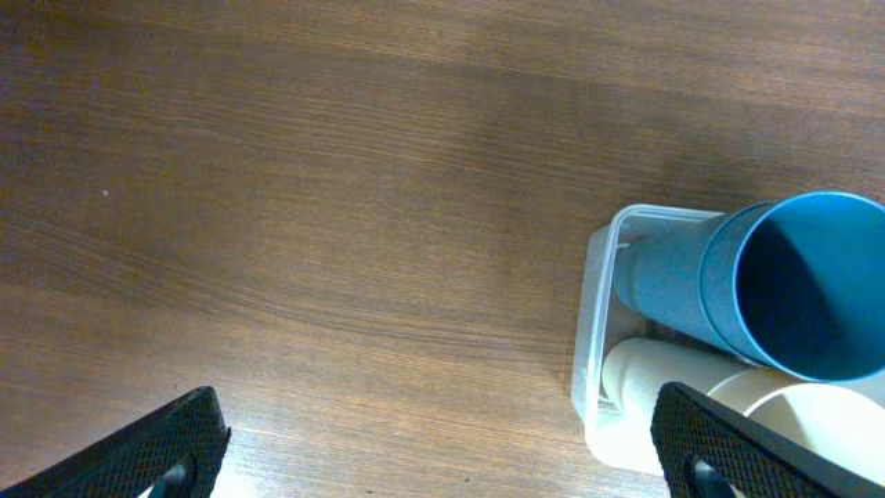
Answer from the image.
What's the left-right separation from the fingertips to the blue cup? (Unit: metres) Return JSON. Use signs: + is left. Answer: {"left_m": -0.213}
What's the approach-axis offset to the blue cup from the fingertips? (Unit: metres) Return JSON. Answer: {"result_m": 0.189}
